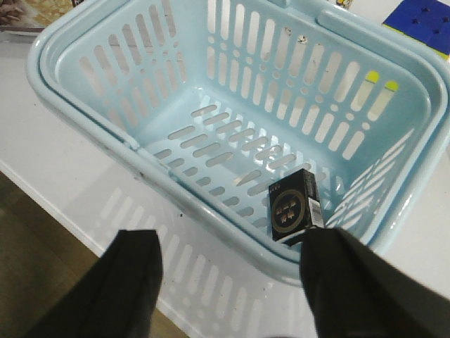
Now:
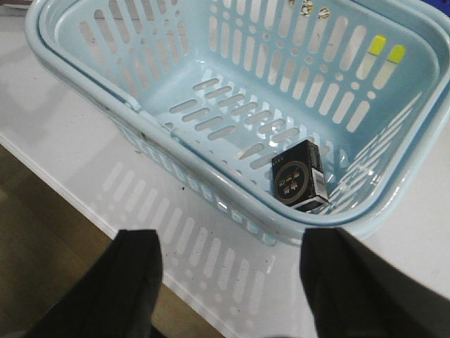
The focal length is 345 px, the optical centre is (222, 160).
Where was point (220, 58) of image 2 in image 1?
[218, 85]
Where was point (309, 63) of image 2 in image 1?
[304, 94]
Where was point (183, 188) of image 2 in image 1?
[181, 215]
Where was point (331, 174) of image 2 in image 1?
[327, 201]
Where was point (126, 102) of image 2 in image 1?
[125, 141]
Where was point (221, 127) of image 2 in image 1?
[218, 153]
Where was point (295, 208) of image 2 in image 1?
[291, 239]
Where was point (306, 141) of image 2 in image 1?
[303, 169]
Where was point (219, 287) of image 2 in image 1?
[216, 317]
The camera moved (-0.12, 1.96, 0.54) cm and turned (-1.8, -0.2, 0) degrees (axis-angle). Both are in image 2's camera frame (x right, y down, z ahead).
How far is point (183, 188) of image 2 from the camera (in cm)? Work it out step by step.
Match in image 1: (181, 215)
Lens distortion: small
Without the rotation = (181, 215) rotated by (1.8, 0.2, 0) degrees = (182, 204)
Shift in y = 204 - 188 = 16 px
Pixels from centre = 204 - 160 = 44 px
Depth = (focal length * move down - pixels from centre * move ahead) / shift = (345 * 1.96 - 44 * 0.54) / 16 = (676.2 - 23.76) / 16 = 652.44 / 16 = 40.8 cm
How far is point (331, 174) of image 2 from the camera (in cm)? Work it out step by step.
Match in image 1: (327, 201)
Lens distortion: small
Without the rotation = (327, 201) rotated by (1.8, 0.2, 0) degrees = (328, 190)
Shift in y = 190 - 174 = 16 px
Pixels from centre = 190 - 160 = 30 px
Depth = (focal length * move down - pixels from centre * move ahead) / shift = (345 * 1.96 - 30 * 0.54) / 16 = (676.2 - 16.2) / 16 = 660 / 16 = 41.2 cm
